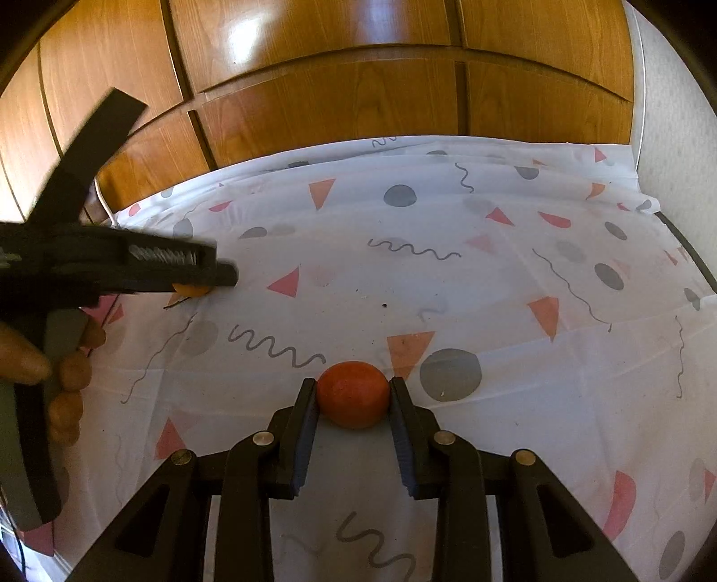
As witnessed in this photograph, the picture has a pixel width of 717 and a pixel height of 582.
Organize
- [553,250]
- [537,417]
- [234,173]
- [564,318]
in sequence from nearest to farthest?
[537,417]
[564,318]
[553,250]
[234,173]

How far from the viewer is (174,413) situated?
0.403 feet

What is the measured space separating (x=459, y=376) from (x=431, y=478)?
0.064m

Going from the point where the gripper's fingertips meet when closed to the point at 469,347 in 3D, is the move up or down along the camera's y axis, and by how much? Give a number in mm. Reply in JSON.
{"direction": "up", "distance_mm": 19}

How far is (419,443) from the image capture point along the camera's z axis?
0.075 meters

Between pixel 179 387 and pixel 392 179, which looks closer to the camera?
pixel 179 387

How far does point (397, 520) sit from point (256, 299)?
0.153 metres

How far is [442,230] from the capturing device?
0.647 ft

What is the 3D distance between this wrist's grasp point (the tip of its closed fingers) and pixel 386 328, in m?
0.036

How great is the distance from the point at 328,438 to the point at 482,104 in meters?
0.427

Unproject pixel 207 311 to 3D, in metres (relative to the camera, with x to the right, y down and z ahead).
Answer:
(-0.102, 0.000, 0.176)

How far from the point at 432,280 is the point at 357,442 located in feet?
0.345

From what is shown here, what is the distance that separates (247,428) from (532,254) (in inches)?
8.32

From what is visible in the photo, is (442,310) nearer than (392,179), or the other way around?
(442,310)

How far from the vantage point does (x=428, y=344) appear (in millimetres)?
133

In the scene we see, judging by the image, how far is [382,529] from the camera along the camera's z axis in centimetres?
7.9

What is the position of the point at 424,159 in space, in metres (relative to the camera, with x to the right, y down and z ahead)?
(0.083, -0.175, 0.274)

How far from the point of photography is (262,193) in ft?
0.787

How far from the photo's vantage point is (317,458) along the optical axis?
10.3 cm

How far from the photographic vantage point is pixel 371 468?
9.8 centimetres

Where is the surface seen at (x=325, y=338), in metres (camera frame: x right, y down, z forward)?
(-0.015, 0.014, 0.147)

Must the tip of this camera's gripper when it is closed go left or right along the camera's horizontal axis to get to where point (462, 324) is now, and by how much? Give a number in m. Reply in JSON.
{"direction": "right", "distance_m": 0.057}

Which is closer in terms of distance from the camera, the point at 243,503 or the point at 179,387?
the point at 243,503

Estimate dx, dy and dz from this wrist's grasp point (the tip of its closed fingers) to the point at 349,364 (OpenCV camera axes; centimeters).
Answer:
(-0.2, -1.4, -1.6)

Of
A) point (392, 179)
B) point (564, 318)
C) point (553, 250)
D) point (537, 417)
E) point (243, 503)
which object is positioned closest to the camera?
point (243, 503)

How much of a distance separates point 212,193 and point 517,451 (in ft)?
1.361

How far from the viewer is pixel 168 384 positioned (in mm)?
137
